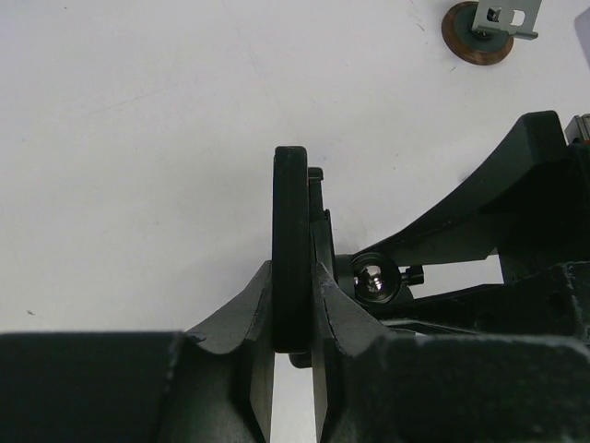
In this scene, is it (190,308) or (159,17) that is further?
(159,17)

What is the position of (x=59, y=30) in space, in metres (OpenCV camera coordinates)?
(-0.266, -0.220, 0.401)

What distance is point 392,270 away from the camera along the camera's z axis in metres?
0.180

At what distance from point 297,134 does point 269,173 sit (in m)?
0.056

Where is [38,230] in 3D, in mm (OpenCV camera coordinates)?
(-251, 3, 347)

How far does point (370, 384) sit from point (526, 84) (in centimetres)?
53.3

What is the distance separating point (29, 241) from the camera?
1.128 ft

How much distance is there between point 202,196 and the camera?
0.372 meters

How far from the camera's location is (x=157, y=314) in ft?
1.115

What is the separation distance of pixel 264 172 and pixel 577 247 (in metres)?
0.303

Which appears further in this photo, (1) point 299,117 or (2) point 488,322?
(1) point 299,117

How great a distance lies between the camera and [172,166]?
0.376 m

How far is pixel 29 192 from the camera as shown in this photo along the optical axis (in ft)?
1.165

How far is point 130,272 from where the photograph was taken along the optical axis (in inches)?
13.63

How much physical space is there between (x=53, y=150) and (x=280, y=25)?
11.43 inches

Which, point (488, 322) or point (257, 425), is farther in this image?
point (488, 322)

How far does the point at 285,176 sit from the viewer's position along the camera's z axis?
0.123m

